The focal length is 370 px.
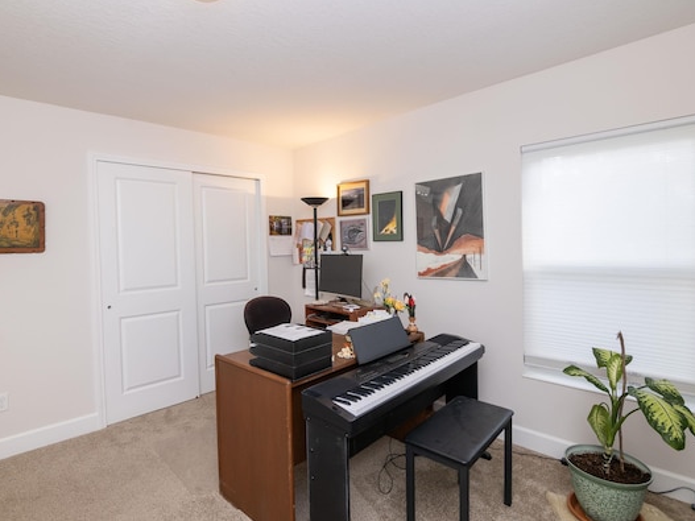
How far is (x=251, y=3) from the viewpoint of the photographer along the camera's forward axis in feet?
5.19

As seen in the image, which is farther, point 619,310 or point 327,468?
point 619,310

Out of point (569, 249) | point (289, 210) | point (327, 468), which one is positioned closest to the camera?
point (327, 468)

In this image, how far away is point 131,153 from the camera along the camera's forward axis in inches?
116

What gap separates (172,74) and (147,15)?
59 cm

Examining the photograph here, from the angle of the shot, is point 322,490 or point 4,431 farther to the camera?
point 4,431

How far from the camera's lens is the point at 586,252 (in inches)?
90.3

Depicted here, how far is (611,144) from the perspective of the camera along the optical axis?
2185 millimetres

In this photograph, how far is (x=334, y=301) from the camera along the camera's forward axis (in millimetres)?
3412

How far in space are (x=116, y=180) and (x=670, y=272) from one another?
3722 millimetres

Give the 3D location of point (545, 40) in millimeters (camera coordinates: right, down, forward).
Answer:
(1043, -1166, 1991)

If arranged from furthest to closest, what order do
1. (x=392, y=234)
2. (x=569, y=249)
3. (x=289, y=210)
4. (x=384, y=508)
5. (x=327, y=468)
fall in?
(x=289, y=210), (x=392, y=234), (x=569, y=249), (x=384, y=508), (x=327, y=468)

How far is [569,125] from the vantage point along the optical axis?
2271 millimetres

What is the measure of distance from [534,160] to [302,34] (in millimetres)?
1634

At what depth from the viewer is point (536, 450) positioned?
245 centimetres

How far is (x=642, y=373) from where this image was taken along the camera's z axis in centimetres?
215

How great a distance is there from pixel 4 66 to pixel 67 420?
93.1 inches

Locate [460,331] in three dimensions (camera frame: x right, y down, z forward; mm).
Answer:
(827, 520, 2764)

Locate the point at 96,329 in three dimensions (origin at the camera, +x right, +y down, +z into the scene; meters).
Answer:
(-1.94, 0.53, 2.80)

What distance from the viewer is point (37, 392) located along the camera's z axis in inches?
100

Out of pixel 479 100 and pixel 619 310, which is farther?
pixel 479 100

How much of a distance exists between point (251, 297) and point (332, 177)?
1470 mm

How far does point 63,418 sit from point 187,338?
1.02m
